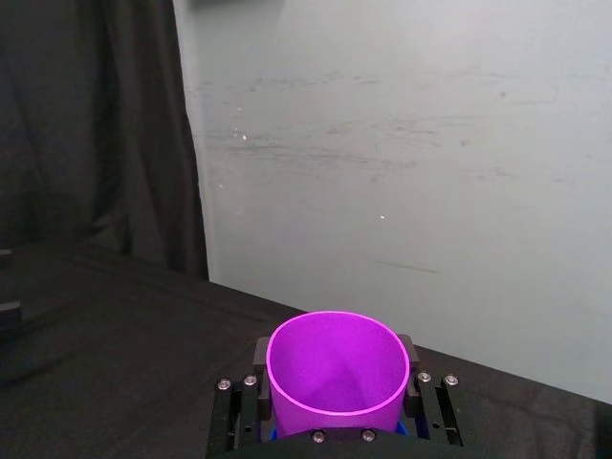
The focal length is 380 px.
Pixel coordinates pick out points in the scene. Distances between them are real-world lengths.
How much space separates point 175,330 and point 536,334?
546 millimetres

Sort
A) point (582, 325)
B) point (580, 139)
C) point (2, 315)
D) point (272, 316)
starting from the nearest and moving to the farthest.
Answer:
1. point (2, 315)
2. point (272, 316)
3. point (580, 139)
4. point (582, 325)

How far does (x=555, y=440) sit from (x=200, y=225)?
784mm

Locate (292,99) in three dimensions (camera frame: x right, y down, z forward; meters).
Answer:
(-0.034, -0.260, 0.720)

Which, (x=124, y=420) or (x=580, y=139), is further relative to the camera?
(x=580, y=139)

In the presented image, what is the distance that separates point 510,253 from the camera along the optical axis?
0.587m

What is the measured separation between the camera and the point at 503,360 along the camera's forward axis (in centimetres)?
63.9

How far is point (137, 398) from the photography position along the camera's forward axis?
32.5 centimetres

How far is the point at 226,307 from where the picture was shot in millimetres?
474

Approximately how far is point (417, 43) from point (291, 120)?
0.872ft

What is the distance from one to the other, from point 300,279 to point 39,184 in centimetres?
54.6

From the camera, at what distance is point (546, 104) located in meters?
0.509

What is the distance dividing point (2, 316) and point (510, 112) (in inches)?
24.77

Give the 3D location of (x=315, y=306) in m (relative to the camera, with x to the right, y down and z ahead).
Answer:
(0.012, 0.157, 0.835)

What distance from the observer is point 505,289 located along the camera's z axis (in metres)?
0.605

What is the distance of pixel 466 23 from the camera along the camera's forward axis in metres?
0.534

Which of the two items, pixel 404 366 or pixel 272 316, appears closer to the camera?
pixel 404 366

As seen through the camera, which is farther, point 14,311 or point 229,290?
point 229,290

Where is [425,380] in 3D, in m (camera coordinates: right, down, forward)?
(0.048, 0.060, 0.155)

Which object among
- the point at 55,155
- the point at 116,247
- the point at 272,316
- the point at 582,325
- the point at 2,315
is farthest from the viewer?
the point at 116,247

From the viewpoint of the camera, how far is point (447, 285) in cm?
65.6

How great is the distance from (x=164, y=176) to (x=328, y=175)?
0.383 meters

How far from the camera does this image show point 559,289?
1.843ft
